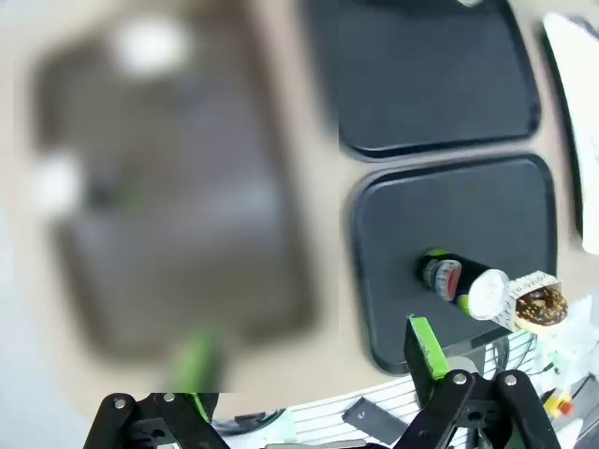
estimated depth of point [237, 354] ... 38.0 cm
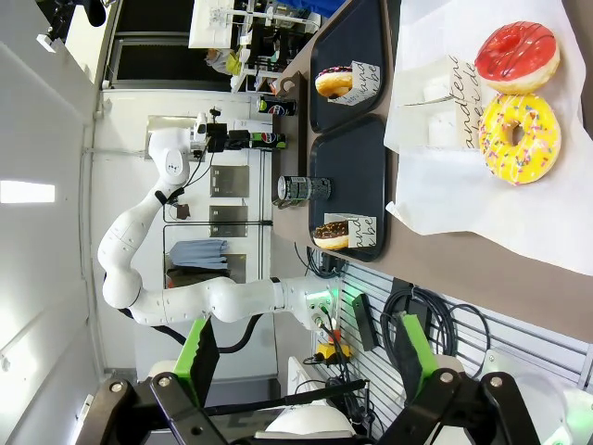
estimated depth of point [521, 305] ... 29.5 cm
